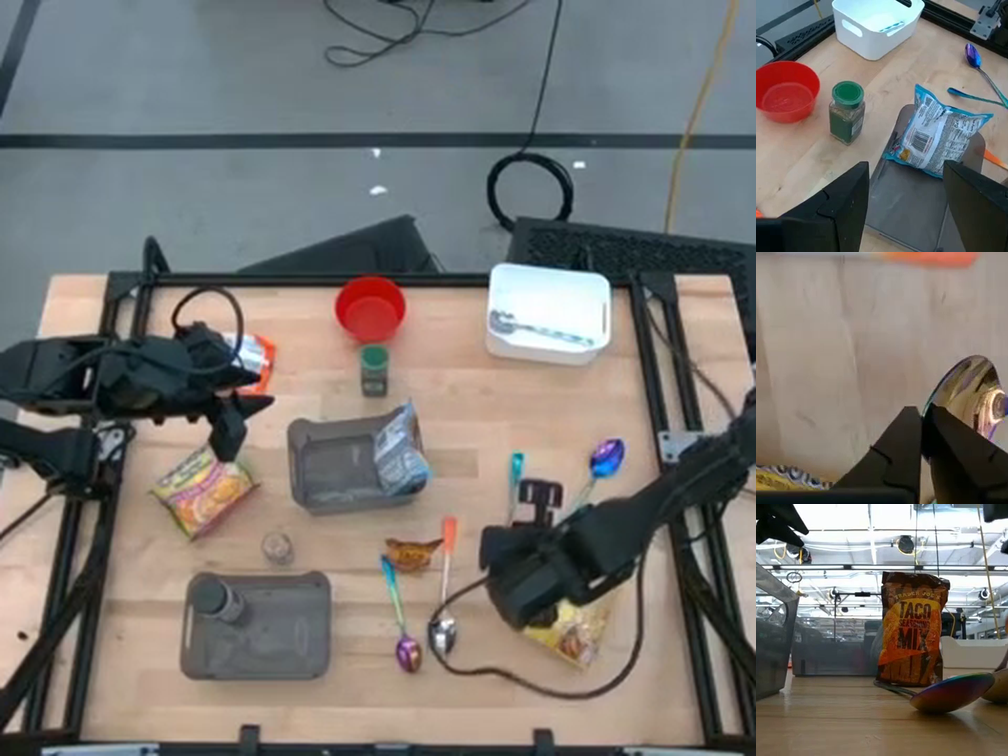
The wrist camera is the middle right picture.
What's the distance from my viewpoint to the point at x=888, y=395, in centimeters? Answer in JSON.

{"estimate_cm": 19.6}

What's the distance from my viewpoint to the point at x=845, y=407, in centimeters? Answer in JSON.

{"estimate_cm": 19.3}

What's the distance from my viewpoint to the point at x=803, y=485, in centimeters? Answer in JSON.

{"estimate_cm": 17.5}

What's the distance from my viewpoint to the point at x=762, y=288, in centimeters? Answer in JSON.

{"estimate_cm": 18.1}

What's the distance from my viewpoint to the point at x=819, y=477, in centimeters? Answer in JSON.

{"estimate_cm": 19.4}

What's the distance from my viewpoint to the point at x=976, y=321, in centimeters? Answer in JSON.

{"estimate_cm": 19.9}

